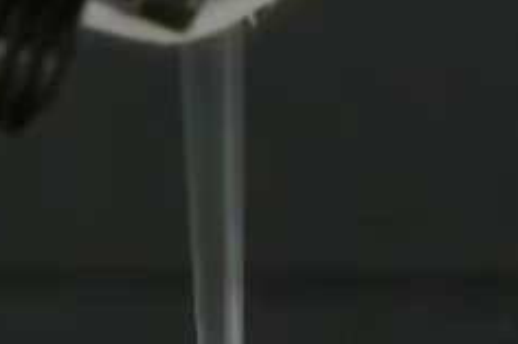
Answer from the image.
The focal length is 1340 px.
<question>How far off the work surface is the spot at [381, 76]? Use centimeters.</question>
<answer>0.0 centimeters.</answer>
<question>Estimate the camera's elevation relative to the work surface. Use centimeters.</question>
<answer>41.4 centimeters.</answer>
